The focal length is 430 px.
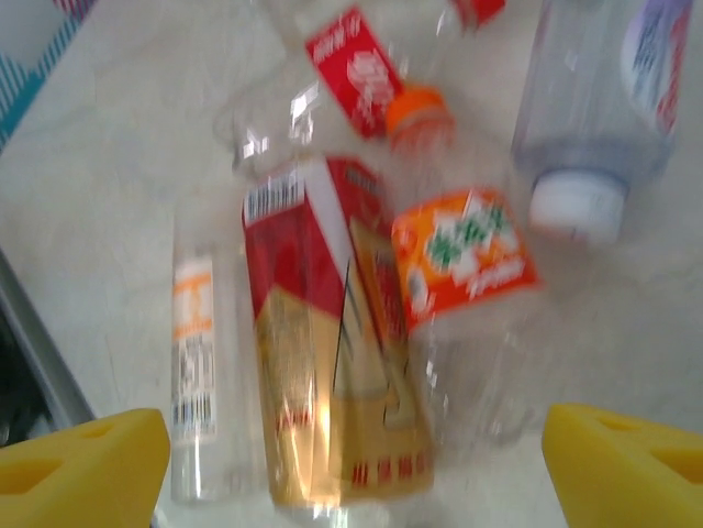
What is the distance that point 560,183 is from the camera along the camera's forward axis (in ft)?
0.522

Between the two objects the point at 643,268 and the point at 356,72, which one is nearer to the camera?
the point at 643,268

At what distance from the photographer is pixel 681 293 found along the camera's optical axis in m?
0.166

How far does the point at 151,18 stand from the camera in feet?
1.370

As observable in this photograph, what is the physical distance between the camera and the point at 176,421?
0.193 meters

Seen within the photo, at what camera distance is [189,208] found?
23.4 centimetres

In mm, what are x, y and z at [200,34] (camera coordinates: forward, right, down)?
(369, -126, -199)

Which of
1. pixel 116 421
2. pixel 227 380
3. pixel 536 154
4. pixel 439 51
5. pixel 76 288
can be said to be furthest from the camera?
pixel 76 288

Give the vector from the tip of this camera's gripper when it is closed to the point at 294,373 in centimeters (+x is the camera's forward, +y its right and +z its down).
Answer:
(6.6, -2.0, 0.5)

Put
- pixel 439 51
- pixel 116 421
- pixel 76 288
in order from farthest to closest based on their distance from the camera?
1. pixel 76 288
2. pixel 439 51
3. pixel 116 421

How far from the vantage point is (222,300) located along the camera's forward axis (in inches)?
7.98

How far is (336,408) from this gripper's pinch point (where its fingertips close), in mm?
58

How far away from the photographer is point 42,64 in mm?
556

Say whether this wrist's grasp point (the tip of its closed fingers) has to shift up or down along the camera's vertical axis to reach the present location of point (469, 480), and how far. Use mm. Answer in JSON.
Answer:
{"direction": "down", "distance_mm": 56}

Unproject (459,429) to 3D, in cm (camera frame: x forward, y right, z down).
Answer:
(18.9, 5.0, 7.2)

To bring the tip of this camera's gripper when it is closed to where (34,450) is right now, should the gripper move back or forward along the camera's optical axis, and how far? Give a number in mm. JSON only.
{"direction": "back", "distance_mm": 21}

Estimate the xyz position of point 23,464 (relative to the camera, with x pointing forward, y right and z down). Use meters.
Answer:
(0.071, -0.053, 0.033)

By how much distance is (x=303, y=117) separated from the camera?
281 mm

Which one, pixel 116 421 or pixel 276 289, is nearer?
pixel 116 421

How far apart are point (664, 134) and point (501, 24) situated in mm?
133

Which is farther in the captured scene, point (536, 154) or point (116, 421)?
point (536, 154)

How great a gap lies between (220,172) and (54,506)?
27.2 centimetres

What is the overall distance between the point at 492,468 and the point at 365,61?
0.187m

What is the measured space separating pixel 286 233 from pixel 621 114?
0.129 meters

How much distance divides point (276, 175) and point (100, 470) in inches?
5.61

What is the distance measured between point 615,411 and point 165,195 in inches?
12.36

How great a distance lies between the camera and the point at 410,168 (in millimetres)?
215
